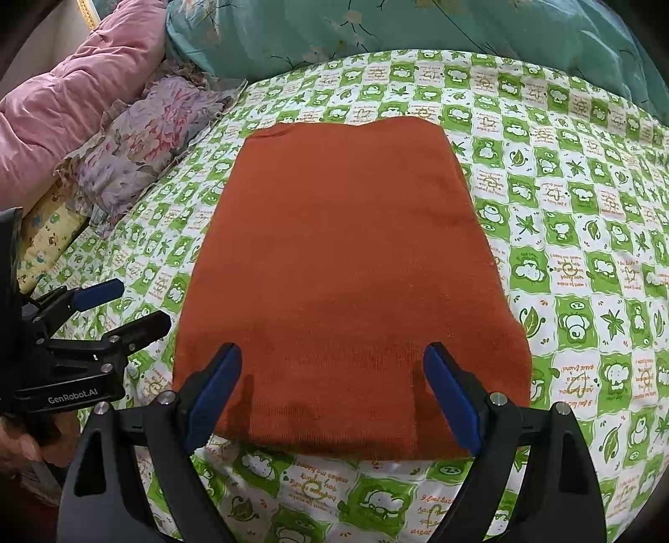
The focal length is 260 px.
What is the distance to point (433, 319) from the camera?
13.2 cm

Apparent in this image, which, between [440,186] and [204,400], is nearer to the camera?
[204,400]

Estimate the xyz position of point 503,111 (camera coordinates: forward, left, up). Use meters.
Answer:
(0.230, -0.224, 0.217)

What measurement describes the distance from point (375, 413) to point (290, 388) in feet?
0.163

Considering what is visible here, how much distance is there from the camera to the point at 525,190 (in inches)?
7.93

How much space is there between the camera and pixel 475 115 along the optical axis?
0.780ft

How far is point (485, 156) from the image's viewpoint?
228mm

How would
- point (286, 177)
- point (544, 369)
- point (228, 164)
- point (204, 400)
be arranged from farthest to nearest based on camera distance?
1. point (228, 164)
2. point (286, 177)
3. point (544, 369)
4. point (204, 400)

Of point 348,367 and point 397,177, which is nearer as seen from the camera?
point 348,367

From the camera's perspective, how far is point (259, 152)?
0.258m

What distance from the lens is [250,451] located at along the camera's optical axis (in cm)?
14.3

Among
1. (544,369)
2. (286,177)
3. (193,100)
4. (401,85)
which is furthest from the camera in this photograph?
(193,100)

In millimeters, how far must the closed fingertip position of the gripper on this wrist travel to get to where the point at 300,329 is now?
30

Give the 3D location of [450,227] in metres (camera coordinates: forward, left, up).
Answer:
(0.153, -0.076, 0.032)

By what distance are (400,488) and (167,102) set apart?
2.267 ft

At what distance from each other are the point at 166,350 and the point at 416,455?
22.9 cm

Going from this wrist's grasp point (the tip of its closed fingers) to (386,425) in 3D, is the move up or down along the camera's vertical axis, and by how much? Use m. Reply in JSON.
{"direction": "down", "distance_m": 0.041}

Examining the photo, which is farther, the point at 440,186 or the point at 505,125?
the point at 505,125

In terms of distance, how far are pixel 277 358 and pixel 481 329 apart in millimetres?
118

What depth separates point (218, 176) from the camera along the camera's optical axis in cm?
33.6

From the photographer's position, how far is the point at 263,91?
1.294 feet

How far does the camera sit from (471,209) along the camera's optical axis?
15.3cm

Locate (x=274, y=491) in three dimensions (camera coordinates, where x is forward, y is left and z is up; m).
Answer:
(0.126, 0.039, -0.144)

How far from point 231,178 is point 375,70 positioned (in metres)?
0.274

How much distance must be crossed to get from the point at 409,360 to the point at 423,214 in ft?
0.313

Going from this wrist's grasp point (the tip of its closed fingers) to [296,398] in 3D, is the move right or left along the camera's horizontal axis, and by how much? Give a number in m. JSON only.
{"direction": "left", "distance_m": 0.021}

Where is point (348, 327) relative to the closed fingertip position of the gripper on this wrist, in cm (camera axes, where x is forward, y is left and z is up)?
(1.5, -0.8, 0.8)
